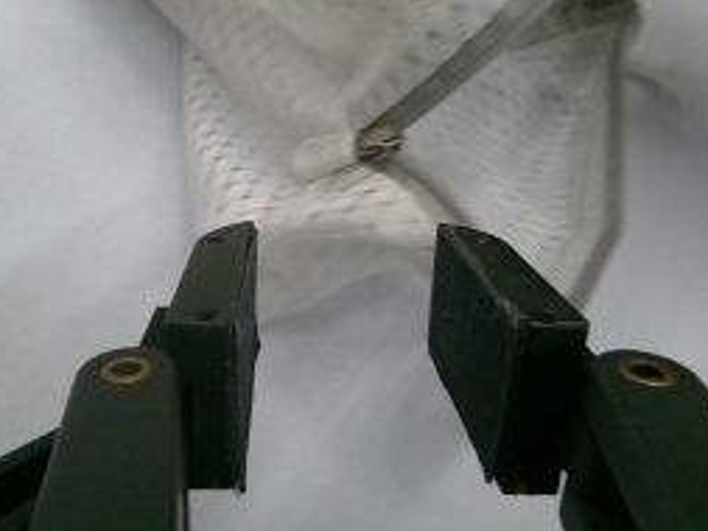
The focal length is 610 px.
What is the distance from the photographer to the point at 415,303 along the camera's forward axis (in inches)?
7.15

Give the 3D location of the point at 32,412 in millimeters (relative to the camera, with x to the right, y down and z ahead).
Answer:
(-71, 33, 127)

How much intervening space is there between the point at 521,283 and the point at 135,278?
10.1 centimetres

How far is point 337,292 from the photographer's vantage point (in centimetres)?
17.2

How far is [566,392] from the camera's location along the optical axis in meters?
0.079

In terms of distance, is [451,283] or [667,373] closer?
[667,373]

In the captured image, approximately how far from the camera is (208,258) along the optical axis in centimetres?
9.1

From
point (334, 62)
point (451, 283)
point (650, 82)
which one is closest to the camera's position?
point (451, 283)

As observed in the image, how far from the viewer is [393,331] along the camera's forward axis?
174 mm

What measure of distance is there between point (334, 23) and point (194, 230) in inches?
2.56

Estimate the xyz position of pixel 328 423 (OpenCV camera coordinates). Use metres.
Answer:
(-0.007, 0.040, 0.155)

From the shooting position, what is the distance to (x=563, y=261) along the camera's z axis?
210 mm

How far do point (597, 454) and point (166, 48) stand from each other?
168 mm

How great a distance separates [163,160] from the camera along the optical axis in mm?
167

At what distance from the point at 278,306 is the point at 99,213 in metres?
0.053

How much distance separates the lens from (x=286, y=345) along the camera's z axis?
159 mm

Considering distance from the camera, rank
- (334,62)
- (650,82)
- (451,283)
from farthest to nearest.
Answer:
(650,82), (334,62), (451,283)

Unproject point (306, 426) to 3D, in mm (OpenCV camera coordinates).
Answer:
(-12, 40, 152)

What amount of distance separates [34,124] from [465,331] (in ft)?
0.427

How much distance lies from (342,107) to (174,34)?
0.238ft

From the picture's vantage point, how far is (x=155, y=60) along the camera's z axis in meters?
0.181

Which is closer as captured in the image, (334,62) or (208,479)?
(208,479)
